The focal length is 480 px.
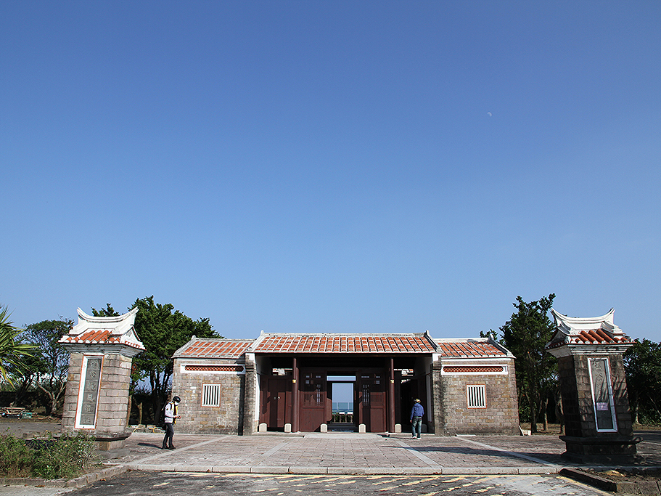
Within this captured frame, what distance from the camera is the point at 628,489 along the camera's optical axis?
7.77 meters

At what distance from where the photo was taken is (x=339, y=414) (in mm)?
34922

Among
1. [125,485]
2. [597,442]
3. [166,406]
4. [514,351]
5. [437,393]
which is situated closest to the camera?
[125,485]

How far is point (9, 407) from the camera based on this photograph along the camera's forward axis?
3438 centimetres

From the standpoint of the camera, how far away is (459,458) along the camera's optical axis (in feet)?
38.5

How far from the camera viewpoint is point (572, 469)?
9529 mm

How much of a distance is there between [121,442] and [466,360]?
14308mm

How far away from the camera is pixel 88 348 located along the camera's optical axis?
12.2m

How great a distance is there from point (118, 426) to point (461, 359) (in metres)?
14.2

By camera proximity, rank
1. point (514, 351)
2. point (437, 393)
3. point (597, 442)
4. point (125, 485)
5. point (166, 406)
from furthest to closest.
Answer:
point (514, 351)
point (437, 393)
point (166, 406)
point (597, 442)
point (125, 485)

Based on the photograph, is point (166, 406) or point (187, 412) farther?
point (187, 412)

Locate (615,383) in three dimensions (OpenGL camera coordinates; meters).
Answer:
(6.91, -3.28, -11.73)

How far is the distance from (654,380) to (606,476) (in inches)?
928

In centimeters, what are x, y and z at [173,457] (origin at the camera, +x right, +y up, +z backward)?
(-389, -521, -1174)

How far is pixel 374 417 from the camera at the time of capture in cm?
2087

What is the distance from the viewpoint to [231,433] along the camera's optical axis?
20.0 m

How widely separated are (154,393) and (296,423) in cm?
1313

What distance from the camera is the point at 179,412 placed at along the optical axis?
20.3 metres

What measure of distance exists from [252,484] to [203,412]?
12.7 meters

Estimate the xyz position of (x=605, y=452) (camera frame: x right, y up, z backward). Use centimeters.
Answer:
(629, -468, -1107)

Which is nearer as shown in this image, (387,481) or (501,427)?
(387,481)

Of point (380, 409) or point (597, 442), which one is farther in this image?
point (380, 409)

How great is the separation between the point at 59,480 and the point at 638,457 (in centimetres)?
1216
